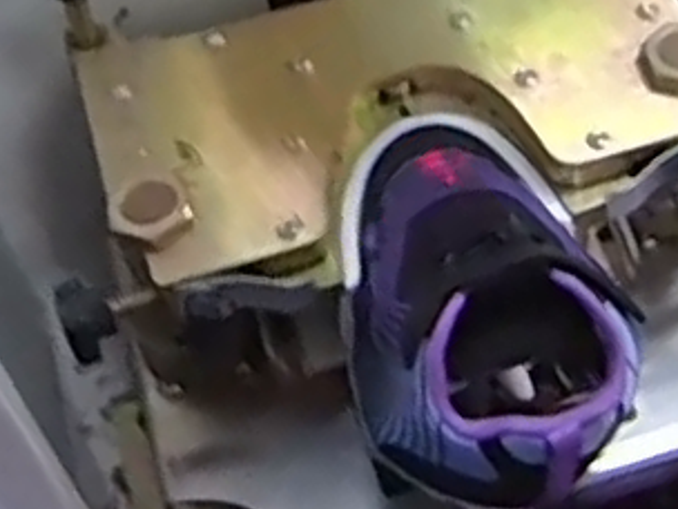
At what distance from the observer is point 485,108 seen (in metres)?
0.603

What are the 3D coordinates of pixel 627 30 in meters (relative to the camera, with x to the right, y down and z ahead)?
(0.136, -0.106, 0.599)

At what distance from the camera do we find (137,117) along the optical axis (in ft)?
1.938

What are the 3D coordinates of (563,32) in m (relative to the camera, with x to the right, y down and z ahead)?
(0.107, -0.106, 0.607)

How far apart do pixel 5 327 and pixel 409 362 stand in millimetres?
357

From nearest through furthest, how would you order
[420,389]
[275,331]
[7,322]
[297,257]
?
[420,389] < [297,257] < [275,331] < [7,322]

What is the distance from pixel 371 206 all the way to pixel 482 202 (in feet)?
0.197

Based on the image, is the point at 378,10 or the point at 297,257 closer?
the point at 297,257

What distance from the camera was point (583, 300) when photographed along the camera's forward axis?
0.487 metres

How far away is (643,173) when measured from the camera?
0.565 m

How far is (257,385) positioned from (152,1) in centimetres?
20.3

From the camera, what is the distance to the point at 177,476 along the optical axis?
0.605m

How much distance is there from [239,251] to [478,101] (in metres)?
0.140

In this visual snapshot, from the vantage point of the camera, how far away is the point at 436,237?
53.0 centimetres

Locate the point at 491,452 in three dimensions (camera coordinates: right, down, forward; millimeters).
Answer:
(57, 73, 472)

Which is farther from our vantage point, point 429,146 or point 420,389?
point 429,146

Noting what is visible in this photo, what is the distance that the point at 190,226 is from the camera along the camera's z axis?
21.97 inches

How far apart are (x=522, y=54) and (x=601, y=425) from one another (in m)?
0.212

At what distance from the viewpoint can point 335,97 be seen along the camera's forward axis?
60.2cm

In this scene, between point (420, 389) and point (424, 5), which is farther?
point (424, 5)

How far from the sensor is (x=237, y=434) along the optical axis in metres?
0.625

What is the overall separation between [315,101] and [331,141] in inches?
0.84

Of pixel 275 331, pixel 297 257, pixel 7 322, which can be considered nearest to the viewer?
pixel 297 257
